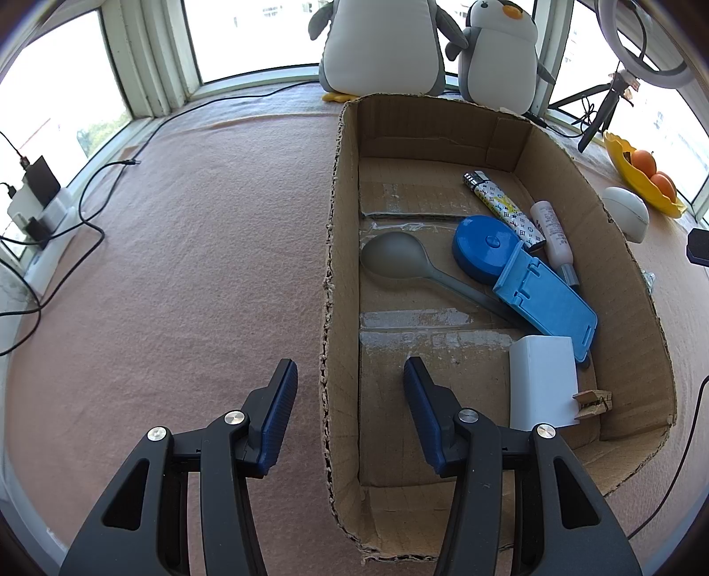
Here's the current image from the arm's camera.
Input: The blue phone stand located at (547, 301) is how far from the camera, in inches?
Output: Approximately 4.9 inches.
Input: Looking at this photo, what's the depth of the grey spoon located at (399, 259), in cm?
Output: Approximately 16.3 centimeters.
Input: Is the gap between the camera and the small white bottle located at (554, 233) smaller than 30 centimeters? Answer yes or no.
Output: Yes.
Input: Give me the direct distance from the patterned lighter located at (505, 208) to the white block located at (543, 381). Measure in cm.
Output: Approximately 12.4 centimeters.
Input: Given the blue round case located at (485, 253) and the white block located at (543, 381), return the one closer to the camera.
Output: The white block.
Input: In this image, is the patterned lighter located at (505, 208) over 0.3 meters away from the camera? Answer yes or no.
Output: No.
